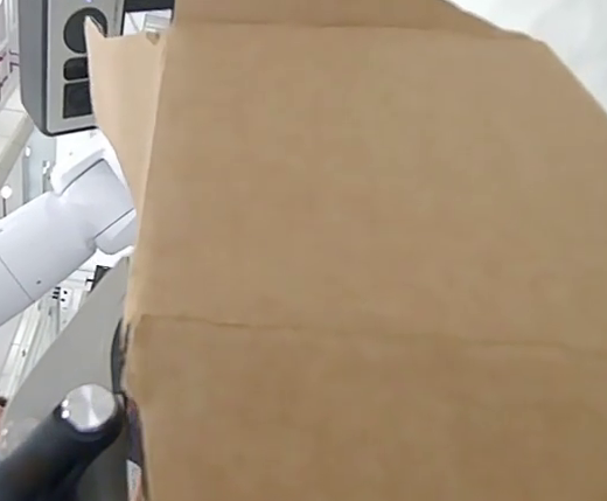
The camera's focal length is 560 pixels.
Relative to the camera, the point at (71, 106) is deeper than the point at (196, 297) by 15 cm.
The distance separating the point at (196, 297) and the point at (43, 75) is roughly 18 cm.
The nearer to the camera, of the point at (579, 50) and the point at (43, 75), is the point at (43, 75).
